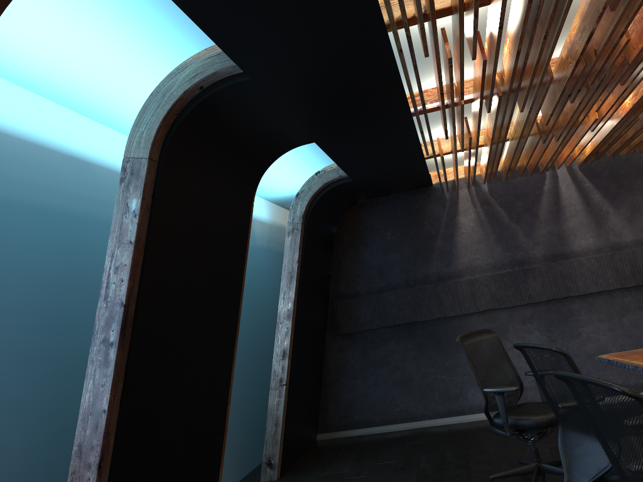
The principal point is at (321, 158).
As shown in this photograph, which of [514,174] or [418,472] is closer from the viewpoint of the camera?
[418,472]

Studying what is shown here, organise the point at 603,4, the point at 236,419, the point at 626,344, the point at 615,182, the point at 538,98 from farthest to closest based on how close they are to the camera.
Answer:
the point at 615,182 → the point at 626,344 → the point at 236,419 → the point at 538,98 → the point at 603,4

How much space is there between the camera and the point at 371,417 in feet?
23.9

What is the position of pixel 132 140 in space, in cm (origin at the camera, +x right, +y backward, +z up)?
(-116, -336, 11)

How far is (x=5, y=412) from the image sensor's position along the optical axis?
3.33 m

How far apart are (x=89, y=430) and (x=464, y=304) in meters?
5.36

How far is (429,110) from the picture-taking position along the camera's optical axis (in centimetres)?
470

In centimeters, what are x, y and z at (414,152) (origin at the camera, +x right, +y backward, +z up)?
(96, -571, 6)

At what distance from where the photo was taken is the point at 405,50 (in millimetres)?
4583

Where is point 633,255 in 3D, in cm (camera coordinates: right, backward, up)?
(393, -695, -122)

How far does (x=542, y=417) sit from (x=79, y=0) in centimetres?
435

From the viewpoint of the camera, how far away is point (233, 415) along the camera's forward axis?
6266mm

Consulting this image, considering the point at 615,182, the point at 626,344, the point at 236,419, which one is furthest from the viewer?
the point at 615,182

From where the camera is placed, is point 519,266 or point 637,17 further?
point 519,266

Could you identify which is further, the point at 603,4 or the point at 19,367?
the point at 19,367

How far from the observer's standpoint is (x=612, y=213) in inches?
281

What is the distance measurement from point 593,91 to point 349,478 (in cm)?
430

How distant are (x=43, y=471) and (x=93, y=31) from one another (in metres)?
2.83

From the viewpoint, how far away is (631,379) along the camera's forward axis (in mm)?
6671

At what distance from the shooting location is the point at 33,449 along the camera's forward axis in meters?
3.47

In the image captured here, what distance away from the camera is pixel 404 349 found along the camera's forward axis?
739cm

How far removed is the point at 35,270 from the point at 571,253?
6.22 m

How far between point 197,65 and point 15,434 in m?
2.52
